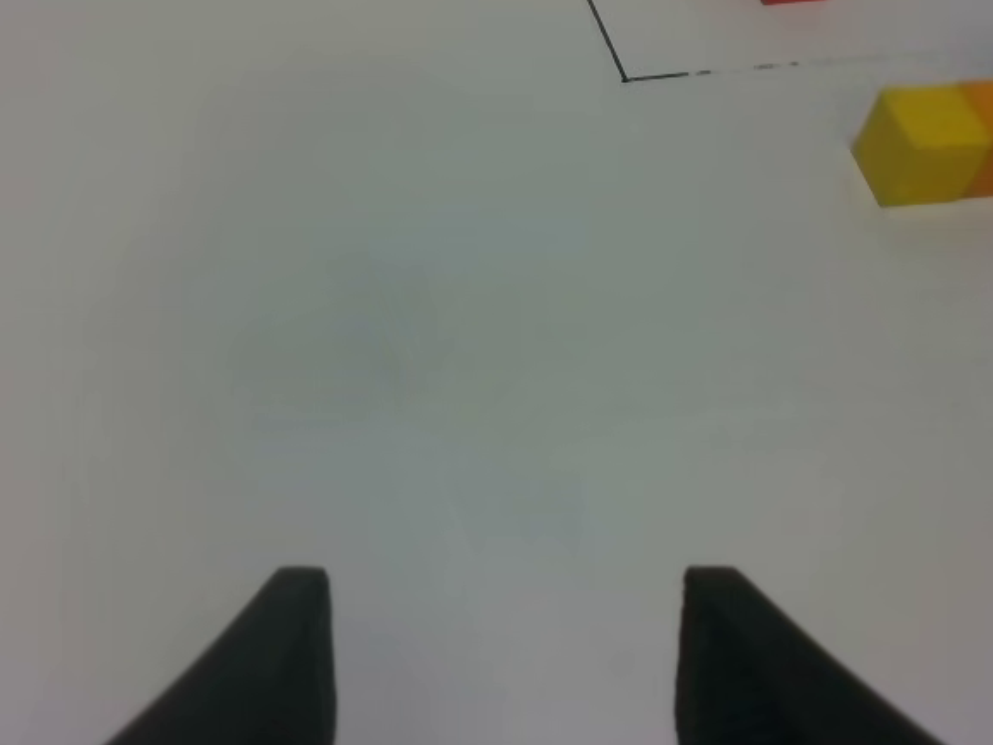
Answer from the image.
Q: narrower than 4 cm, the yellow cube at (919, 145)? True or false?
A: false
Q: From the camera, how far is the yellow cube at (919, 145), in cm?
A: The camera is 47.6 cm from the yellow cube at (919, 145).
